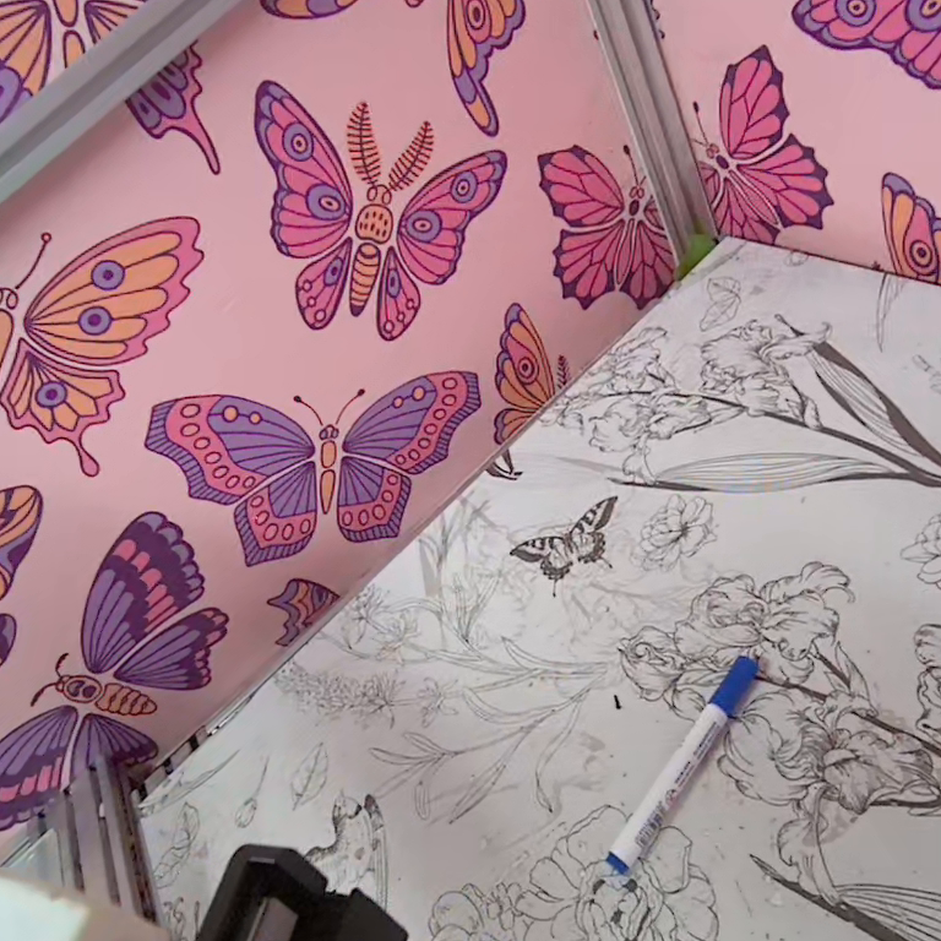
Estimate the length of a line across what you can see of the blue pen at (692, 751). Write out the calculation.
Real span ≈ 13.8 cm
Opposite edges: (615, 871), (753, 659)
Apparent span = √((753 − 615)² + (871 − 659)²) = 253 px
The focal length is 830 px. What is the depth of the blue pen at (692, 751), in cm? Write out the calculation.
Distance from the camera = focal length × real span / apparent span = 830 × 13.8 / 253 = 45.3 cm
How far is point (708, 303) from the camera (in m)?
0.713
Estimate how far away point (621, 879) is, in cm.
45.5
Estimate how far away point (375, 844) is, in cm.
55.2
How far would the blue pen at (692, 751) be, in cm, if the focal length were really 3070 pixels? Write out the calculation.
Distance from the camera = focal length × real span / apparent span = 3070 × 13.8 / 253 = 167.5 cm
